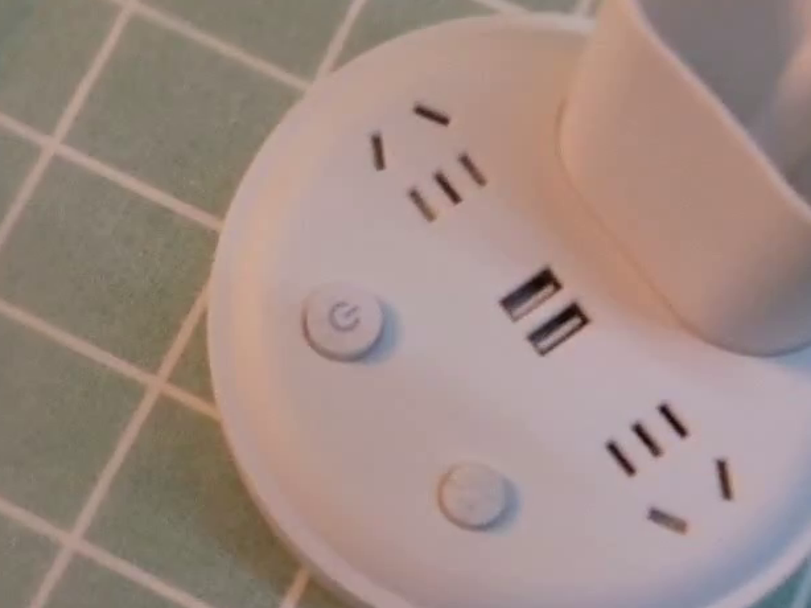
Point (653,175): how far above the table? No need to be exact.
2 inches.
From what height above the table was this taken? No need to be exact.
10 inches.
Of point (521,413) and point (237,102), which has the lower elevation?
Point (237,102).
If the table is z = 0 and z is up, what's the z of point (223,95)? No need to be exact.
0 inches.
